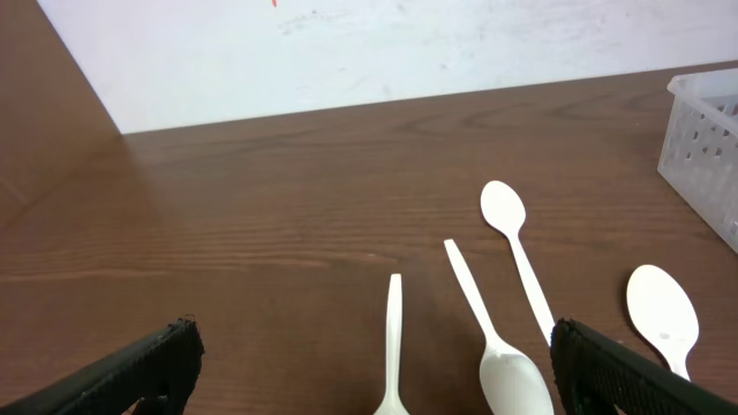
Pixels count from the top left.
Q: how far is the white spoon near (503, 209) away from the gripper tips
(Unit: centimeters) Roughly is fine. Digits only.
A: 28
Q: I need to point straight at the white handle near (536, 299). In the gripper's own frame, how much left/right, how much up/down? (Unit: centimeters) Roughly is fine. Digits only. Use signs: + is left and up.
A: [-12, -11]
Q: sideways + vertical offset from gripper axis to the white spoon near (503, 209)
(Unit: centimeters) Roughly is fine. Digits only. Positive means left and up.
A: [-12, -8]
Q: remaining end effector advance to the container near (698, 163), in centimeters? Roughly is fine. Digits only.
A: 22
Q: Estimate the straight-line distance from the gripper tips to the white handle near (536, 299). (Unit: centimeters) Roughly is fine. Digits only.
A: 22
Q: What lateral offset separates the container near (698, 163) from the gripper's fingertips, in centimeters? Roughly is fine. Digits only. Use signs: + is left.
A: -27
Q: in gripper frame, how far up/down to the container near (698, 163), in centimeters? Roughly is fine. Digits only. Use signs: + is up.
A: -3
